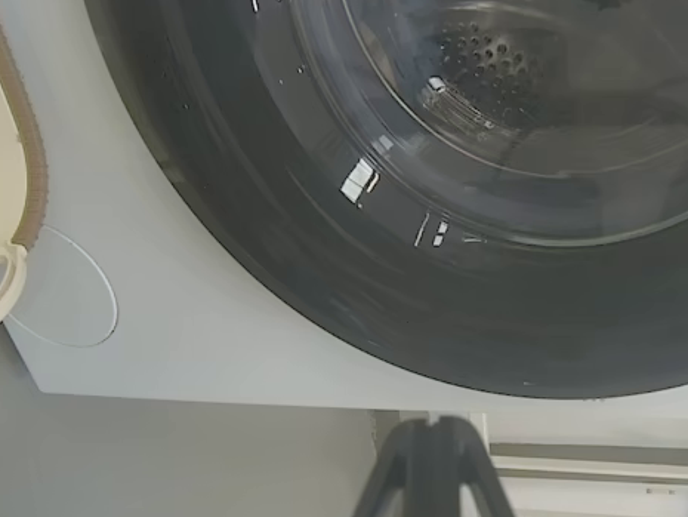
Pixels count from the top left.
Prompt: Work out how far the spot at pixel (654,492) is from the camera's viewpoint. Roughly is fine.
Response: It's roughly 56 in from the lens.

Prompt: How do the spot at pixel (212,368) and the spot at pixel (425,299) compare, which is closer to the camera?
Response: The spot at pixel (425,299) sits closer.

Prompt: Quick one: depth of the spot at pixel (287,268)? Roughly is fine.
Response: Looks like 16 in.

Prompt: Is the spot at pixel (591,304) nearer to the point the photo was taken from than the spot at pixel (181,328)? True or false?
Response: true

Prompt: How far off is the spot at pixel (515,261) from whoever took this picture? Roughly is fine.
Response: Maybe 16 in.

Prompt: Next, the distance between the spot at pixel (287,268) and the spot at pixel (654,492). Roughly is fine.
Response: Around 52 in, point to point.

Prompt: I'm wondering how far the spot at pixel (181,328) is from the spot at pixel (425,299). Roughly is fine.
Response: Around 8 in, point to point.

